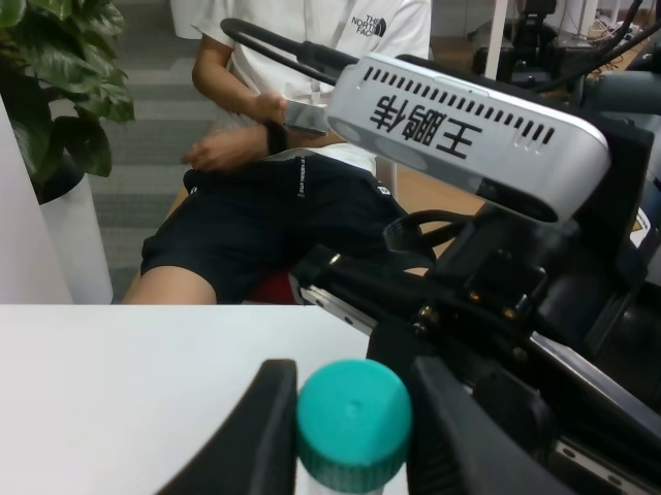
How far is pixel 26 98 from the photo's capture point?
1467mm

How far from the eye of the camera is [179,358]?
2.079 ft

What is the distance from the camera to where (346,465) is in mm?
98

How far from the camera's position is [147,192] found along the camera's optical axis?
8.099 feet

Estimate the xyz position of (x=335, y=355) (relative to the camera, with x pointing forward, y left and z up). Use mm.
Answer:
(631, 1, -105)

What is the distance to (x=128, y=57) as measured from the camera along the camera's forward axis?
154.57 inches

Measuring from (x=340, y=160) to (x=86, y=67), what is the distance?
2.064 ft

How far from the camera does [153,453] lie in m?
0.538

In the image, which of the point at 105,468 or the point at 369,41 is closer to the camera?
the point at 105,468

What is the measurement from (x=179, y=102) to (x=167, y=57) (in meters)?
0.805

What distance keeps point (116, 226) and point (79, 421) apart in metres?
1.798

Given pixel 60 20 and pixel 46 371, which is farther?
pixel 60 20

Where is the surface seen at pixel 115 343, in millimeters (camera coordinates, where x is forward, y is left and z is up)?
(656, 230, -97)

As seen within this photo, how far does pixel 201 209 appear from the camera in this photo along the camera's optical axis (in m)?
1.135

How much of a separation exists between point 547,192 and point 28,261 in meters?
1.231

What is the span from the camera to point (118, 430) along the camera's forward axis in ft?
1.836

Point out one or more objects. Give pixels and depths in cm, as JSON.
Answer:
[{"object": "seated person", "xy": [290, 206], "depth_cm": 119.3}, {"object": "potted plant", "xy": [62, 93], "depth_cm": 147.7}]

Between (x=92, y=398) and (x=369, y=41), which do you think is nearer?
(x=92, y=398)
